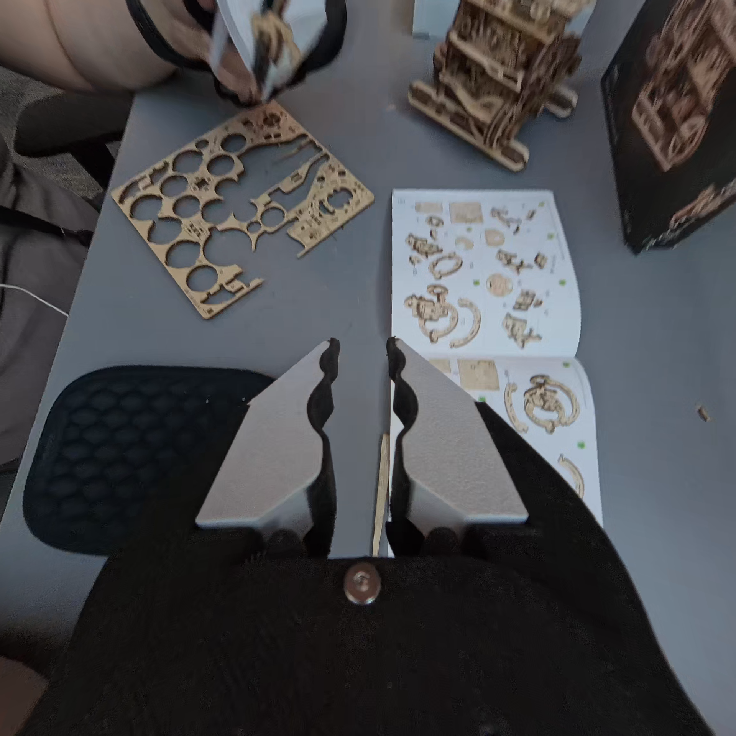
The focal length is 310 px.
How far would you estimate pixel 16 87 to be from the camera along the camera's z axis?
136.0 centimetres

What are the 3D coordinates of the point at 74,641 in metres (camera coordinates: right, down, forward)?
(-0.045, 0.042, 0.047)

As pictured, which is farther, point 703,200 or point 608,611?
point 703,200

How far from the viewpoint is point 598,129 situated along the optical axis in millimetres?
292

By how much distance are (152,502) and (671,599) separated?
29.4 cm

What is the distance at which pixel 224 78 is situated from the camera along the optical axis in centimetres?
22.2

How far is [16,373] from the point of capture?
28.6cm

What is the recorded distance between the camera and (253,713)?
1.51 inches

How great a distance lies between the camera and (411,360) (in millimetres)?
115

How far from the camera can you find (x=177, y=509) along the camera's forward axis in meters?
0.065

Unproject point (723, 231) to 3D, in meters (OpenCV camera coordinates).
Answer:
(0.299, -0.115, 0.260)

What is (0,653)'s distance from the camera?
0.641 ft

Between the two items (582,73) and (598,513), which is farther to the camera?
(582,73)

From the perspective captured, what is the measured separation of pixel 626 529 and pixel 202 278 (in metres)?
0.369

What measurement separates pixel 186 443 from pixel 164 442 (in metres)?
0.015

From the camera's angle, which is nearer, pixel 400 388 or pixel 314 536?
pixel 400 388

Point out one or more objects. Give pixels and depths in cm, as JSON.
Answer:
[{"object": "dark printed box", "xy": [673, 119], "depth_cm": 21.8}, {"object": "black honeycomb-textured mat", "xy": [131, 450], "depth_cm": 21.1}, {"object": "thin pale wooden stick", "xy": [381, 493], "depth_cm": 21.4}, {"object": "smooth grey table", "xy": [318, 318], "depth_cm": 25.3}, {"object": "open white instruction booklet", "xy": [483, 275], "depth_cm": 24.2}, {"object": "punched-out tan wooden parts sheet", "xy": [239, 223], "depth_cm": 27.6}]

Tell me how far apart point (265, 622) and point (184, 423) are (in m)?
0.203
